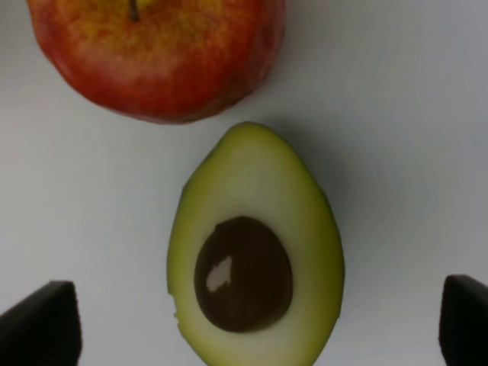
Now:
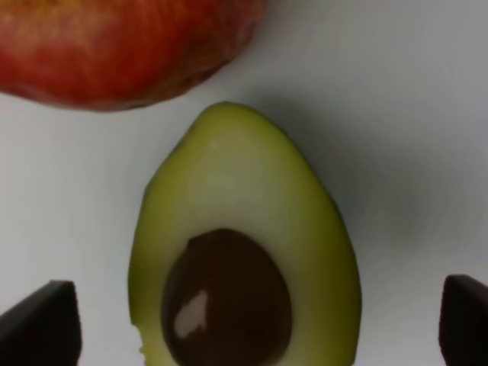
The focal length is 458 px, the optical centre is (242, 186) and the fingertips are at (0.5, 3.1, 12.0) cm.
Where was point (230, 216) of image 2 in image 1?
[248, 207]
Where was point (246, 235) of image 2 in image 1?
[260, 221]
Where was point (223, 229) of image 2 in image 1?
[242, 217]
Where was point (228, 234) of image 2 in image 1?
[246, 220]
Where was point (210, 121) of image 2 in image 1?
[234, 136]
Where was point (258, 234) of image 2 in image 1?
[269, 221]
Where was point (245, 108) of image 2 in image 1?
[262, 127]
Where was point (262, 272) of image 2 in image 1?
[270, 247]
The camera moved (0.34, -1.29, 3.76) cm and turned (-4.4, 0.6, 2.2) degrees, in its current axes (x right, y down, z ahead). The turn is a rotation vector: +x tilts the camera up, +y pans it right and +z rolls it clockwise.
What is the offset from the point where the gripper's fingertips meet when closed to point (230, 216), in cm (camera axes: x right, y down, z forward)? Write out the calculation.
Same point in image 1: (248, 207)
Lens distortion: small
Corrected for the turn = (248, 207) rotated by (4.4, -0.6, -2.2) degrees = (243, 172)
Disparity in y = 172 - 216 = -44 px
Pixels from centre = 172 - 186 = -14 px
Depth = (focal length * move down - pixels from centre * move ahead) / disparity = (458 * (-1.29) - (-14) * 3.76) / (-44) = (-590.82 - (-52.64)) / (-44) = -538.18 / (-44) = 12.2 cm
Right of the camera = (x - centre x) * depth / focal length = (230 - 242) * 12.2 / 458 = -0.3 cm
Down from the camera = (y - centre y) * depth / focal length = (216 - 186) * 12.2 / 458 = 0.8 cm
From the fingertips = (right, down, depth) - fingertips = (-0.3, 0.8, 12.2) - (0.5, 3.1, 12.0) = (-0.8, -2.3, 0.2) cm
Between the fingers? no
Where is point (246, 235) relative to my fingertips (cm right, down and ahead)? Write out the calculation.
Same point in image 1: (260, 221)
Lens distortion: small
Corrected for the turn = (260, 221) rotated by (4.4, -0.6, -2.2) degrees = (256, 185)
Disparity in y = 185 - 235 = -50 px
Pixels from centre = 185 - 186 = -1 px
Depth = (focal length * move down - pixels from centre * move ahead) / disparity = (458 * (-1.29) - (-1) * 3.76) / (-50) = (-590.82 - (-3.76)) / (-50) = -587.06 / (-50) = 11.7 cm
Right of the camera = (x - centre x) * depth / focal length = (246 - 242) * 11.7 / 458 = 0.1 cm
Down from the camera = (y - centre y) * depth / focal length = (235 - 186) * 11.7 / 458 = 1.3 cm
From the fingertips = (right, down, depth) - fingertips = (0.1, 1.3, 11.7) - (0.5, 3.1, 12.0) = (-0.4, -1.8, -0.3) cm
Between the fingers? maybe
